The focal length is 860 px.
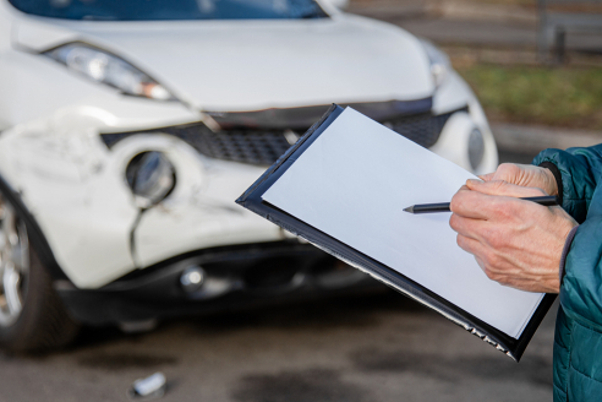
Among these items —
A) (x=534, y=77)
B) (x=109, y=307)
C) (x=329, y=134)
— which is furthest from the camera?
(x=534, y=77)

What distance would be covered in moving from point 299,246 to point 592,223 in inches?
70.3

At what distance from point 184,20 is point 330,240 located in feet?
8.74

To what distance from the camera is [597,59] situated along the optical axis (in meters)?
9.82

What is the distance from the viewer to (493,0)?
1746 cm

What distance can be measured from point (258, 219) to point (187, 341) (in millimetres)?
829

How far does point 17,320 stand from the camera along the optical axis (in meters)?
3.14

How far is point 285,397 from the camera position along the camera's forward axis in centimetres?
296

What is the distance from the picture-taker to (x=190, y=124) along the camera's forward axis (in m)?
2.88

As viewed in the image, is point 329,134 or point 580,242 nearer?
point 580,242

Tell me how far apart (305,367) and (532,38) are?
34.0 ft

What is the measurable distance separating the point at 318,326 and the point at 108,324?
3.05 ft

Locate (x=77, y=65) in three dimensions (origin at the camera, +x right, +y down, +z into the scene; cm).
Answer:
(-78, -47, 301)

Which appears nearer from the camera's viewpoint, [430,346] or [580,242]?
[580,242]

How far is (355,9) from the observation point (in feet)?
55.3

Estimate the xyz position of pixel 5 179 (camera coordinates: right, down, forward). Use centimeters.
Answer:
(-102, -7, 296)

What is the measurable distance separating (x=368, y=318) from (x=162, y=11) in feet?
5.28

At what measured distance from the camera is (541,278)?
1264mm

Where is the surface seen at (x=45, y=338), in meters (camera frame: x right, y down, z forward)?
(-0.94, 0.51, 3.15)

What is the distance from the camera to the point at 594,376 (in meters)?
1.25

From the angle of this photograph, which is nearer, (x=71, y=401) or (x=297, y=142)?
(x=297, y=142)

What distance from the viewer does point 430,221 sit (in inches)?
52.8

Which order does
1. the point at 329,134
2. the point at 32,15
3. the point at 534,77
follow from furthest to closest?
the point at 534,77 → the point at 32,15 → the point at 329,134
